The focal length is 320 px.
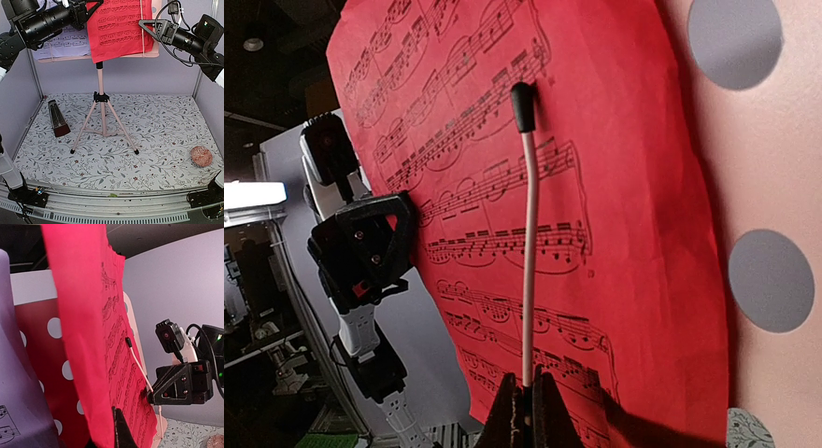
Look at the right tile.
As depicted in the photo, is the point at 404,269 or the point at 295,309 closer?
the point at 404,269

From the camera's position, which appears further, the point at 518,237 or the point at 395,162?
the point at 395,162

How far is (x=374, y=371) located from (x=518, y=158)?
547mm

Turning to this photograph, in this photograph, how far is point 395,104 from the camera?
136 millimetres

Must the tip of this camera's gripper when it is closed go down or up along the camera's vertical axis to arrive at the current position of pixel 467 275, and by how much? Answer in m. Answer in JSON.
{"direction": "up", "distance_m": 0.027}

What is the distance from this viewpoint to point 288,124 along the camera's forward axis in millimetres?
2441

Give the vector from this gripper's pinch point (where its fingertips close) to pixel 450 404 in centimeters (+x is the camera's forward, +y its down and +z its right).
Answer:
(71.2, 47.8, -21.6)

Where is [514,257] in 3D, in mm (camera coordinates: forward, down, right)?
(108, 12, -4)

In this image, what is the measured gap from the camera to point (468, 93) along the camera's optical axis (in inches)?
3.79

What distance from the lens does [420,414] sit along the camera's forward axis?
79.4 centimetres

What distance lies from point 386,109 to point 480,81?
8.1 cm

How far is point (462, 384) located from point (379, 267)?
28.80 inches

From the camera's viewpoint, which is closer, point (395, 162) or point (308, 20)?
point (395, 162)

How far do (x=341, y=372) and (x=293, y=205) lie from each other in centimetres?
48.3

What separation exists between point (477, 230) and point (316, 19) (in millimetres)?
2841

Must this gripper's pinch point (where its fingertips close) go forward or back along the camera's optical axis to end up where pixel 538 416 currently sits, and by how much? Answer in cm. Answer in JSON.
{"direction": "back", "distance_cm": 2.6}

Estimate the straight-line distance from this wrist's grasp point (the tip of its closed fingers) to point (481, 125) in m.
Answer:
0.084

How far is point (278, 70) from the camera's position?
1.972 metres

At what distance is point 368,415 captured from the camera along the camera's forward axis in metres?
0.754

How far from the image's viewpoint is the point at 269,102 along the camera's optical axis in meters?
2.112

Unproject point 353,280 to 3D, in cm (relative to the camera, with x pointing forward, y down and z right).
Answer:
(21.9, 4.5, -13.2)

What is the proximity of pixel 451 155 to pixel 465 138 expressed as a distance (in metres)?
0.014

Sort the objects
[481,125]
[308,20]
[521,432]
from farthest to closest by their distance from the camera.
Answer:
1. [308,20]
2. [481,125]
3. [521,432]

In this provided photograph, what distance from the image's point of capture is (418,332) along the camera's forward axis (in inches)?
30.16

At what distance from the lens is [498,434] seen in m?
0.061

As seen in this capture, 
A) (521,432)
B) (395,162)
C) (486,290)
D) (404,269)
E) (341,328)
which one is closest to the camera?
(521,432)

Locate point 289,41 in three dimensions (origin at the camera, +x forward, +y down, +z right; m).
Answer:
(1.791, -1.454, -1.890)
